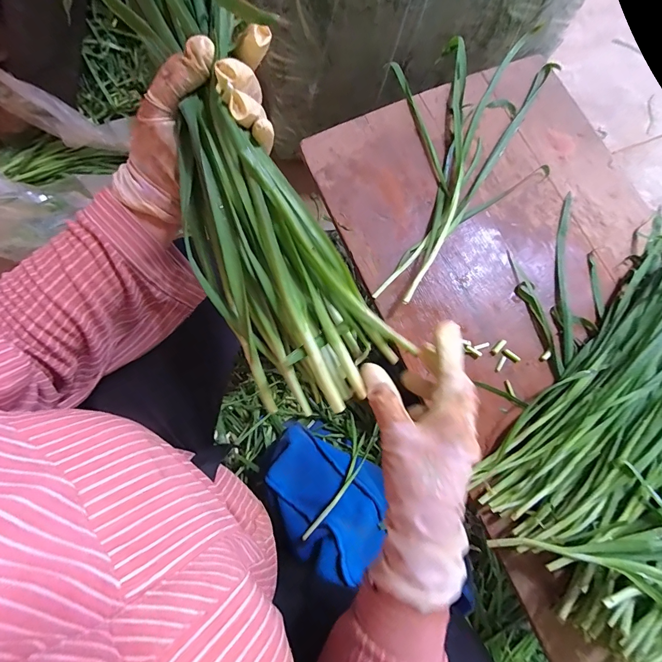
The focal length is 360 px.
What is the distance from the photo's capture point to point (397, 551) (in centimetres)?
23.8

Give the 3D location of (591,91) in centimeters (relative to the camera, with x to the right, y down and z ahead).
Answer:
(73.3, -67.5, 101.6)

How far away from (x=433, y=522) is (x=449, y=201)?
0.415 meters

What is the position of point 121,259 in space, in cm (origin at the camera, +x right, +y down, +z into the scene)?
(-16.8, -5.8, 28.9)

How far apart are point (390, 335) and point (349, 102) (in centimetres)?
62.2

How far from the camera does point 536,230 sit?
51.1 centimetres

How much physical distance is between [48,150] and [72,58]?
222 mm

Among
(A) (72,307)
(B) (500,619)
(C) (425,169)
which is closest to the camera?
(A) (72,307)

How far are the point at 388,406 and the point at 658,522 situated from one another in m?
0.346

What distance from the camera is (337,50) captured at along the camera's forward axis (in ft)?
2.051

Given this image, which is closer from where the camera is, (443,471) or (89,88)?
(443,471)

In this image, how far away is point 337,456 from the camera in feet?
1.745

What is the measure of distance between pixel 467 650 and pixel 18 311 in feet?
1.708

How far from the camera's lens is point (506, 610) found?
63.5 centimetres

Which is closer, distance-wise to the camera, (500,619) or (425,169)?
(425,169)

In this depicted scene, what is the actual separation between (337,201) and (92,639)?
49.8cm

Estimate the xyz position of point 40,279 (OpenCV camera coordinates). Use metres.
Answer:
(-0.222, -0.039, 0.275)

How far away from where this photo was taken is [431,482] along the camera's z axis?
0.785 ft

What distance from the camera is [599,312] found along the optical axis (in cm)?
48.4

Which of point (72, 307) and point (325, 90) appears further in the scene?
point (325, 90)

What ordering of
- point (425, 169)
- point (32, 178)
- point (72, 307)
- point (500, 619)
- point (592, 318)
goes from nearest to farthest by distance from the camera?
1. point (72, 307)
2. point (592, 318)
3. point (425, 169)
4. point (500, 619)
5. point (32, 178)

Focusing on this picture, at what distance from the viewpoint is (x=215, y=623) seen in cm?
19.2

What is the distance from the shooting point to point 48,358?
11.30 inches
